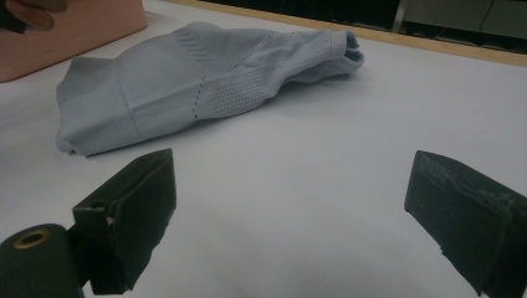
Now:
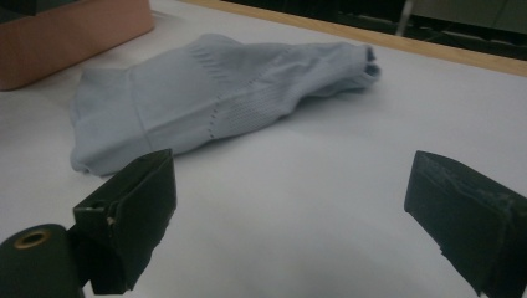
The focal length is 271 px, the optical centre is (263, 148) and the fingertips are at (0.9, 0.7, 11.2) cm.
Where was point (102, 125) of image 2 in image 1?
[88, 105]
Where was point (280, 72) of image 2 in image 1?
[263, 56]
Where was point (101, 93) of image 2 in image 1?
[88, 76]
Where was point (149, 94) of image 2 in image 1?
[134, 76]
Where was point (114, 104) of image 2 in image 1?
[101, 86]
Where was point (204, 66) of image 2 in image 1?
[189, 50]
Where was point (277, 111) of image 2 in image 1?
[261, 93]
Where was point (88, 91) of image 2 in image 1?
[77, 75]
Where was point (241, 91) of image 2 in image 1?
[225, 74]
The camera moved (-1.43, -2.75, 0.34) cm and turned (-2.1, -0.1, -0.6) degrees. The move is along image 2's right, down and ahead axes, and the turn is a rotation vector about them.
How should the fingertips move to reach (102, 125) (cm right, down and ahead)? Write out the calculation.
Same point in image 1: (88, 105)
Lens distortion: small
With the camera's turn undone = (88, 105) rotated by (2.1, 0.1, 0.6) degrees = (88, 93)
Disparity in y = 93 - 125 = -32 px
Pixels from centre = 93 - 148 = -55 px
Depth = (focal length × move down - pixels from centre × move ahead) / disparity = (271 × (-2.75) - (-55) × 0.34) / (-32) = (-745.25 - (-18.7)) / (-32) = -726.55 / (-32) = 22.7 cm
Right of the camera = (x - centre x) × depth / focal length = (102 - 263) × 22.7 / 271 = -13.5 cm
Down from the camera = (y - centre y) × depth / focal length = (125 - 148) × 22.7 / 271 = -1.9 cm
From the fingertips = (right, down, depth) - fingertips = (-13.5, -1.9, 22.7) - (0.9, 0.7, 11.2) = (-14.4, -2.6, 11.5) cm
Between the fingers? no
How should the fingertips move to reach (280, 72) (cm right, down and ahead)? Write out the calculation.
Same point in image 1: (263, 56)
Lens distortion: small
With the camera's turn undone = (263, 56) rotated by (2.1, 0.1, 0.6) degrees = (265, 45)
Disparity in y = 45 - 72 = -27 px
Pixels from centre = 45 - 148 = -103 px
Depth = (focal length × move down - pixels from centre × move ahead) / disparity = (271 × (-2.75) - (-103) × 0.34) / (-27) = (-745.25 - (-35.02)) / (-27) = -710.23 / (-27) = 26.3 cm
Right of the camera = (x - centre x) × depth / focal length = (280 - 263) × 26.3 / 271 = 1.6 cm
Down from the camera = (y - centre y) × depth / focal length = (72 - 148) × 26.3 / 271 = -7.4 cm
From the fingertips = (right, down, depth) - fingertips = (1.6, -7.4, 26.3) - (0.9, 0.7, 11.2) = (0.7, -8.1, 15.1) cm
Between the fingers? no
